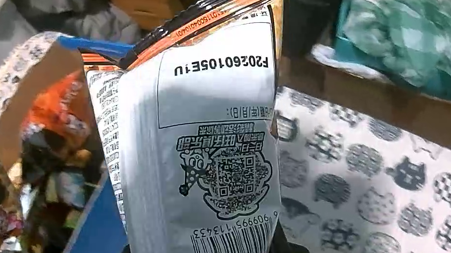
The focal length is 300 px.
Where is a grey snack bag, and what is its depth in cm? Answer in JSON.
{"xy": [200, 146], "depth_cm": 8.0}
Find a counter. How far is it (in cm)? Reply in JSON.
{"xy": [447, 220], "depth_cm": 24.3}
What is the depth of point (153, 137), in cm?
7.9
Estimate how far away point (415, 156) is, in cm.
27.1
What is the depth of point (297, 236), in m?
0.286
